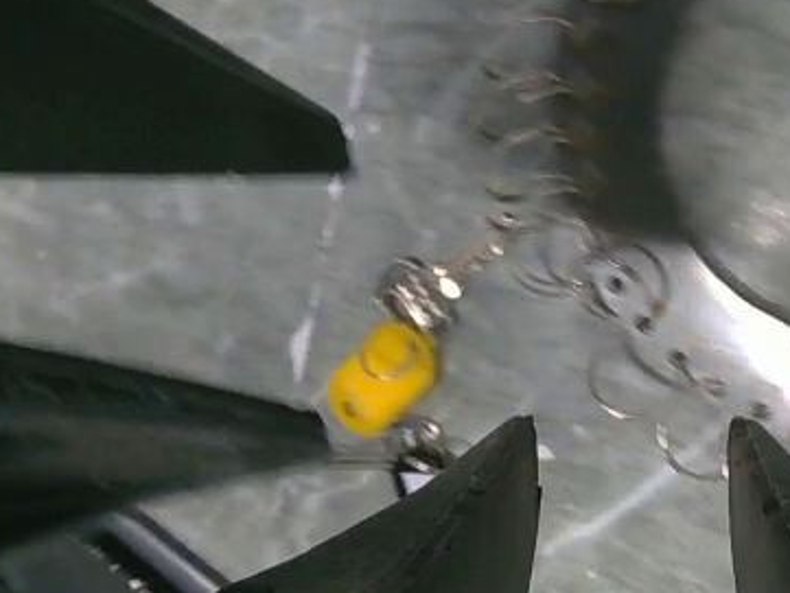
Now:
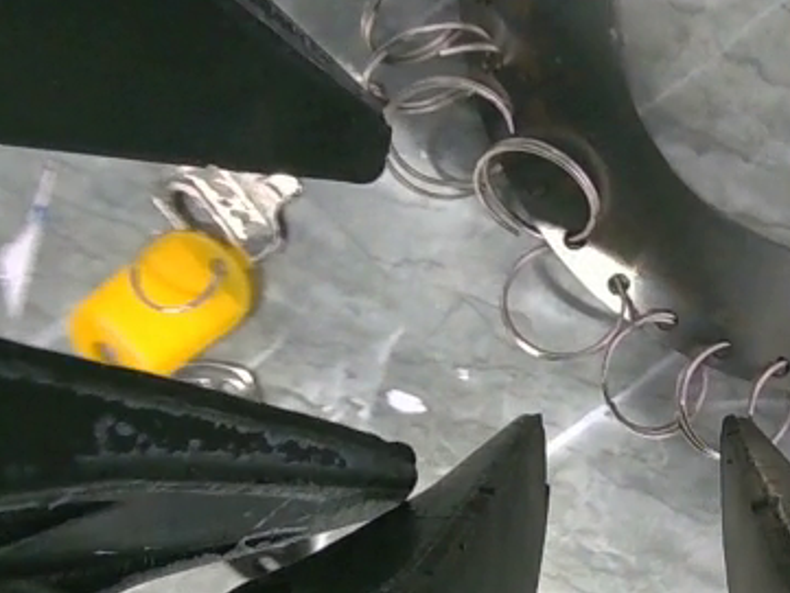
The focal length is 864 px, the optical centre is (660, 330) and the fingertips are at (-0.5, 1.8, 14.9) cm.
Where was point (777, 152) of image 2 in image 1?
out of view
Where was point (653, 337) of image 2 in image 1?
[707, 402]
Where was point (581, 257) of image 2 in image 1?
[650, 337]
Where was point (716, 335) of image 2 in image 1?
[757, 400]
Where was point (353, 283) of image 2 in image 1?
[500, 358]
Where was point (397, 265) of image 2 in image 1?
[528, 345]
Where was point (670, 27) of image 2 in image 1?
[702, 162]
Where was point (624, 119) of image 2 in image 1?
[674, 229]
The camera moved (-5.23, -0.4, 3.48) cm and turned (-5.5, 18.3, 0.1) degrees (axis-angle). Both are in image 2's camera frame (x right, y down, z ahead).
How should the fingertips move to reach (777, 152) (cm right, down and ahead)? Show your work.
Same point in image 1: out of view, so can't triangulate
Estimated depth ≈ 15.1 cm
Right of the camera = (x - centre x) × depth / focal length = (777 - 660) × 15.1 / 864 = 2.0 cm
Down from the camera = (y - centre y) × depth / focal length = (152 - 330) × 15.1 / 864 = -3.1 cm
From the fingertips = (right, down, depth) - fingertips = (2.0, -3.1, 15.1) - (-0.5, 1.8, 14.9) = (2.5, -4.9, 0.2) cm
Between the fingers? no
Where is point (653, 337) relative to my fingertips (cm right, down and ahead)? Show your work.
Same point in image 1: (707, 402)
Lens distortion: small
With the camera's turn undone = (707, 402) rotated by (5.5, -18.3, -0.1) degrees = (426, 319)
Shift in x = 426 - 653 = -227 px
Pixels from centre = 426 - 660 = -234 px
Depth = (focal length × move right - pixels from centre × move ahead) / shift = (864 × (-5.23) - (-234) × 3.48) / (-227) = (-4518.72 - (-814.32)) / (-227) = -3704.4 / (-227) = 16.3 cm
Right of the camera = (x - centre x) × depth / focal length = (653 - 660) × 16.3 / 864 = -0.1 cm
Down from the camera = (y - centre y) × depth / focal length = (337 - 330) × 16.3 / 864 = 0.1 cm
From the fingertips = (right, down, depth) - fingertips = (-0.1, 0.1, 16.3) - (-0.5, 1.8, 14.9) = (0.4, -1.7, 1.4) cm
Between the fingers? no
